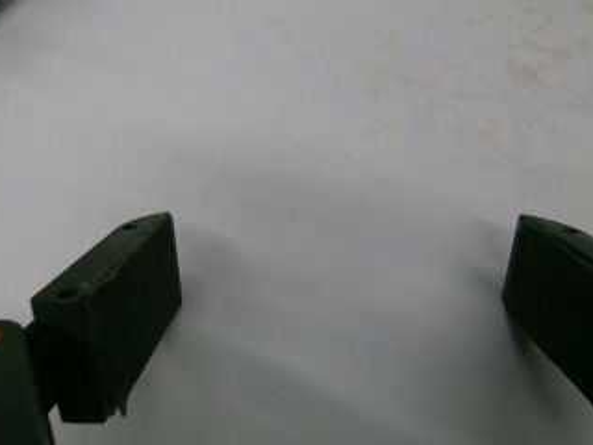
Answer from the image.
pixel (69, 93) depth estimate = 5.2 inches
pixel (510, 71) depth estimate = 5.3 inches
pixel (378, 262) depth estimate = 4.1 inches
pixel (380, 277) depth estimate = 4.0 inches
